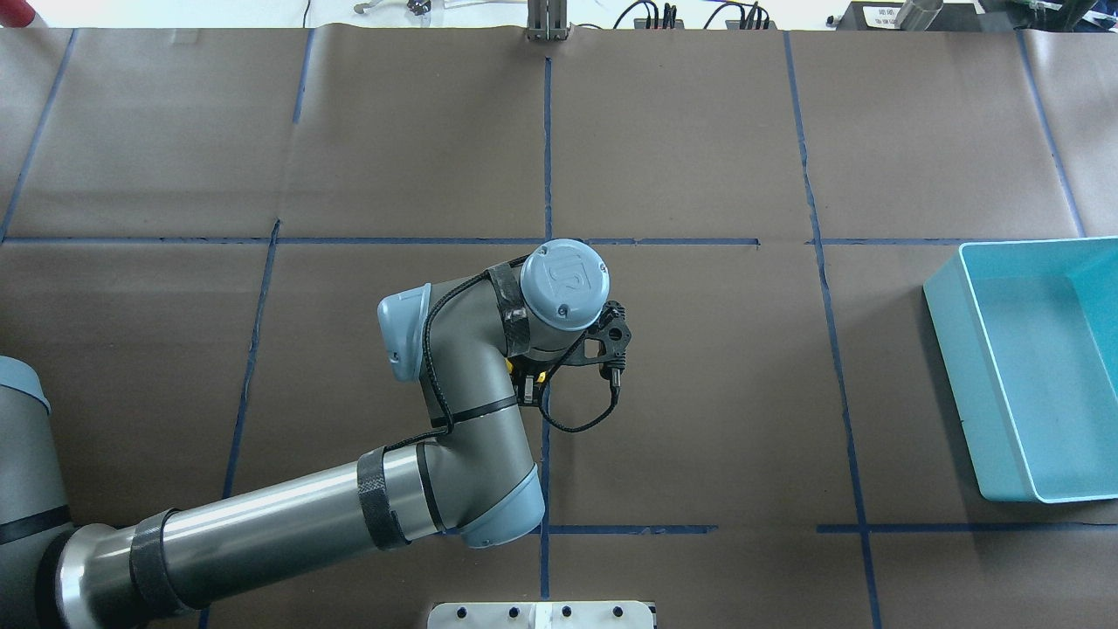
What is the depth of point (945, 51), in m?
1.028
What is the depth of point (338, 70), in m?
0.992
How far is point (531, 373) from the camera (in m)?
0.676
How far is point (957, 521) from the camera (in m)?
0.766
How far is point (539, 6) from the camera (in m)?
0.969
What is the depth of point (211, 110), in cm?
97.5
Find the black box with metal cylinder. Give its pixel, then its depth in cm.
(880, 15), 109.9 cm
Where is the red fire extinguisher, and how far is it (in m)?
(13, 13), 1.141 m
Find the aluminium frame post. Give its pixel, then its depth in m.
(546, 20), 0.992 m
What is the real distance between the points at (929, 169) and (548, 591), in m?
0.835
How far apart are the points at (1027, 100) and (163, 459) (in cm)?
139.5
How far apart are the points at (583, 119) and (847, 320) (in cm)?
50.1
